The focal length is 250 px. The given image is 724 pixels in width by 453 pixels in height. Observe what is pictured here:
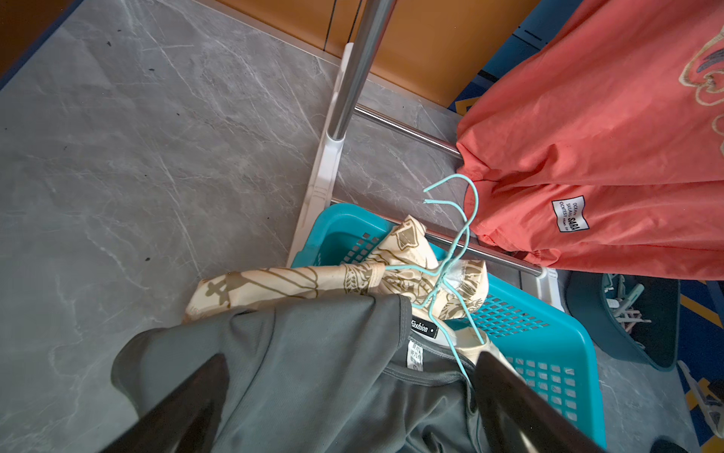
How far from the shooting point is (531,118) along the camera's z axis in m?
0.328

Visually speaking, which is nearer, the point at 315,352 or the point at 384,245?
the point at 315,352

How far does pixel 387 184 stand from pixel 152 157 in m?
0.313

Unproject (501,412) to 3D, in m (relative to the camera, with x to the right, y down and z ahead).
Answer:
(0.047, 0.056, 0.080)

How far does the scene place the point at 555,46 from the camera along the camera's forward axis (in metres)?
0.295

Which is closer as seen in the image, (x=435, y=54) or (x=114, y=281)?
(x=114, y=281)

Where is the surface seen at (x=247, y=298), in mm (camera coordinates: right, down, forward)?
(-71, 47, 169)

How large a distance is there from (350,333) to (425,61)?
1.545ft

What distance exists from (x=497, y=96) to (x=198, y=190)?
0.427m

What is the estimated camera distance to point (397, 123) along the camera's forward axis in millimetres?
407

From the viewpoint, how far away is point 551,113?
1.013ft

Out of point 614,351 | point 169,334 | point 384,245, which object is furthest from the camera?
point 614,351

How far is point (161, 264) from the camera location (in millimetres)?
273

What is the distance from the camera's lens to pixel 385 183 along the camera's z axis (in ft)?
1.333

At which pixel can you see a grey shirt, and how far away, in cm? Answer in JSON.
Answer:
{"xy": [313, 372], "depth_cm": 18.6}

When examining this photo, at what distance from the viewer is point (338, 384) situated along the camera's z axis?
18.7cm

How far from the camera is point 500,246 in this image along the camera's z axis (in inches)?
16.56

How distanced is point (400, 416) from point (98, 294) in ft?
1.009
